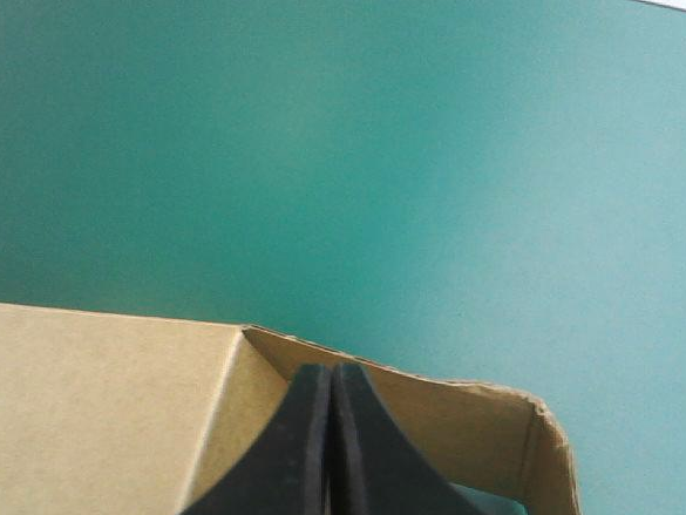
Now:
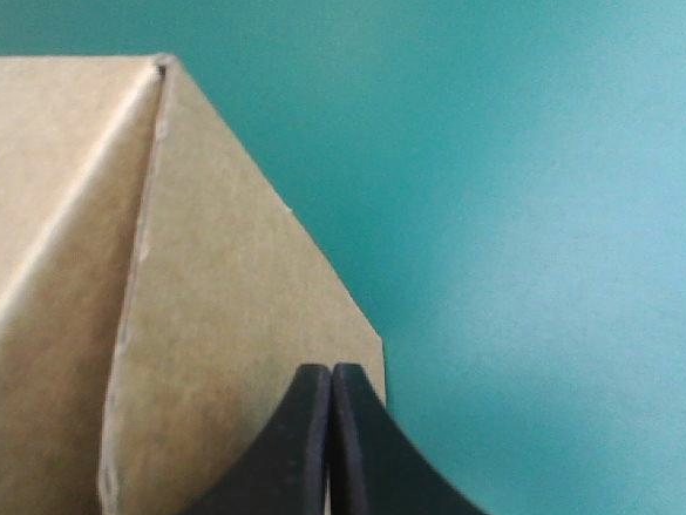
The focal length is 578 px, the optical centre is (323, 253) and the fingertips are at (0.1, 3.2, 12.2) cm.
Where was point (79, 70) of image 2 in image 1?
[198, 332]
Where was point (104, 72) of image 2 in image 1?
[214, 334]
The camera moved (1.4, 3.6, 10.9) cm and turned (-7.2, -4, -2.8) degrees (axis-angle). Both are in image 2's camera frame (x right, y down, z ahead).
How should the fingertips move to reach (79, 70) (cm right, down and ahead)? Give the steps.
Same point in image 1: (198, 332)
Lens distortion: small
With the camera's turn undone = (198, 332) rotated by (7.2, 4, 2.8) degrees = (239, 253)
Disparity in y = 253 - 70 = 183 px
Pixels from centre = 253 - 253 = 0 px
Depth = (focal length · move down - pixels from centre · move ahead) / disparity = (578 · 3.6 - 0 · 10.9) / 183 = (2080.8 - 0) / 183 = 2080.8 / 183 = 11.4 cm
Right of the camera = (x - centre x) · depth / focal length = (79 - 323) · 11.4 / 578 = -4.8 cm
Down from the camera = (y - centre y) · depth / focal length = (70 - 253) · 11.4 / 578 = -3.6 cm
From the fingertips = (right, down, depth) - fingertips = (-4.8, -3.6, 11.4) - (0.1, 3.2, 12.2) = (-4.9, -6.8, -0.8) cm
Between the fingers? no
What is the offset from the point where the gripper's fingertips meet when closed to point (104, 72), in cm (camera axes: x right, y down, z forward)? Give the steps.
Same point in image 1: (214, 334)
Lens distortion: small
With the camera's turn undone = (214, 334) rotated by (7.2, 4, 2.8) degrees = (254, 256)
Disparity in y = 256 - 72 = 184 px
Pixels from centre = 256 - 253 = 3 px
Depth = (focal length · move down - pixels from centre · move ahead) / disparity = (578 · 3.6 - 3 · 10.9) / 184 = (2080.8 - 32.7) / 184 = 2048.1 / 184 = 11.1 cm
Right of the camera = (x - centre x) · depth / focal length = (104 - 323) · 11.1 / 578 = -4.2 cm
Down from the camera = (y - centre y) · depth / focal length = (72 - 253) · 11.1 / 578 = -3.5 cm
From the fingertips = (right, down, depth) - fingertips = (-4.2, -3.5, 11.1) - (0.1, 3.2, 12.2) = (-4.3, -6.7, -1.1) cm
Between the fingers? no
